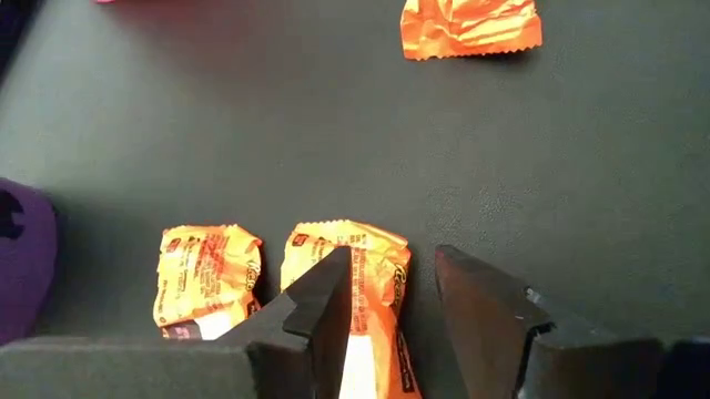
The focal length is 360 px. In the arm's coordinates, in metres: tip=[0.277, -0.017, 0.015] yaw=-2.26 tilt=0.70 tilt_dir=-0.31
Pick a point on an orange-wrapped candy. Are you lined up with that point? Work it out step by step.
Orange-wrapped candy: at (372, 272)
Where the gripper would land if lowered vertically: (399, 270)
Offset right in the picture ≈ -0.009 m
Offset up in the picture ≈ -0.001 m
Picture right, in the arm's axes = (cos(yaw), sin(yaw)) = (cos(-2.26), sin(-2.26)) = (-0.636, -0.772)
Picture up, in the arm's axes = (-sin(yaw), cos(yaw)) = (0.772, -0.636)
Move = offset right · picture right + offset up · picture up = -0.009 · (-0.636, -0.772) + (-0.001) · (0.772, -0.636) = (0.005, 0.008) m
New position = tip + move = (0.277, -0.017) + (0.005, 0.008) = (0.282, -0.009) m
Length of the move = √(0.005² + 0.008²) = 0.009 m
Lined up (within 0.02 m)? 0.009 < 0.02, so yes
